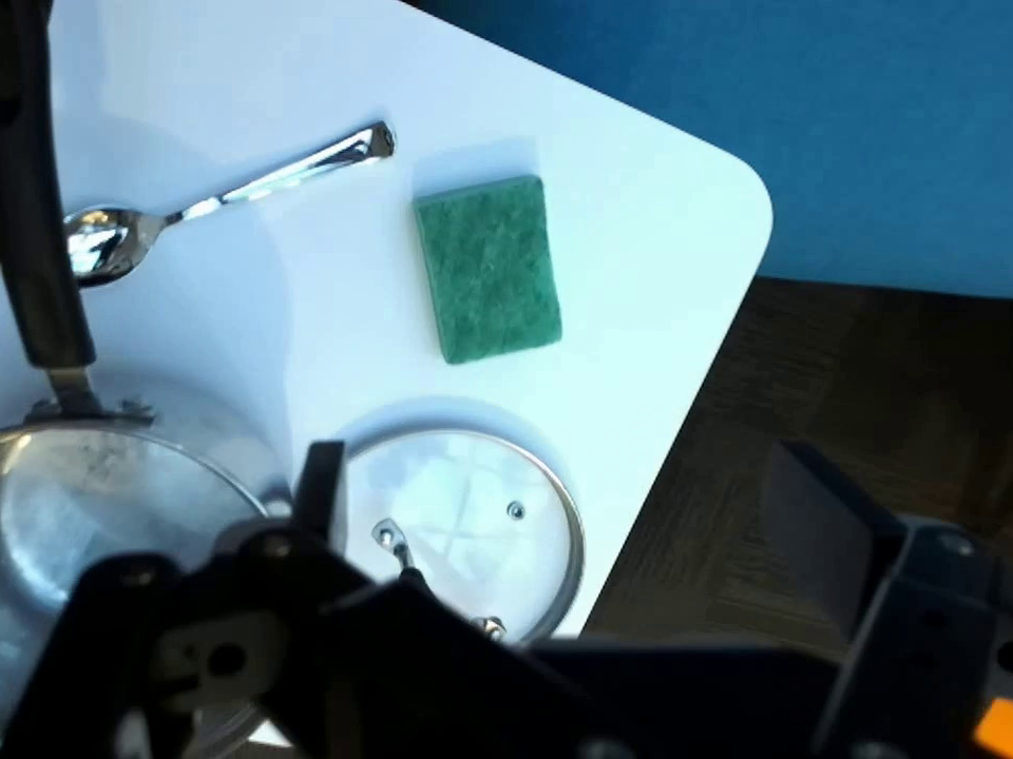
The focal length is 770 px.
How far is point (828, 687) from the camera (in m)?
0.081
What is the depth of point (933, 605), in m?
0.094
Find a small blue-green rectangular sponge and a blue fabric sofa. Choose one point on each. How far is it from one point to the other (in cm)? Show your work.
Small blue-green rectangular sponge: at (492, 269), depth ~ 38.4 cm
Blue fabric sofa: at (917, 138), depth ~ 56.3 cm
Offset in the image plane ~ 35.0 cm
Depth offset = 56.3 - 38.4 = 17.9 cm
Distance = sqrt(offset in the image plane**2 + depth offset**2) = sqrt(35.0**2 + 17.9**2) = 39.3 cm
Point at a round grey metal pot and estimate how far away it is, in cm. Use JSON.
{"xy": [33, 547], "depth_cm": 37.5}
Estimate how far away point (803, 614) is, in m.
1.323
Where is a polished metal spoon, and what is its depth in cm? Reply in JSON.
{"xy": [253, 187], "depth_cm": 35.8}
